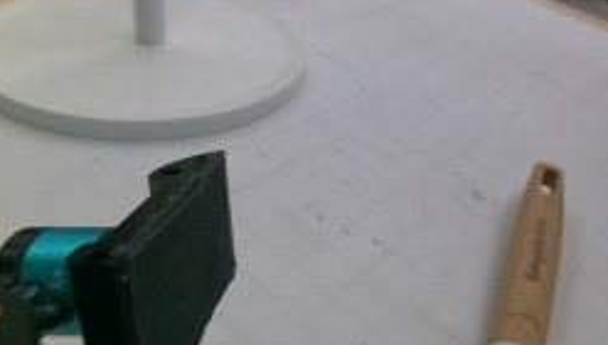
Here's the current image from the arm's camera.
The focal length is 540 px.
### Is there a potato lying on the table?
No, there is no potato in view.

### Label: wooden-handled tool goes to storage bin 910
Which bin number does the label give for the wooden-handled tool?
Bin 910

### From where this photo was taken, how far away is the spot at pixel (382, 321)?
0.217 metres.

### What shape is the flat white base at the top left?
It is a round, flat disc.

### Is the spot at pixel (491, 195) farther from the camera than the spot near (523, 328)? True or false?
True.

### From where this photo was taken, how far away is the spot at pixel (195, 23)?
0.404 metres.

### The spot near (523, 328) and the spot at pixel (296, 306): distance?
0.090 metres.

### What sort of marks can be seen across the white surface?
It has faint crisscrossing lines and scattered small dark smudges.

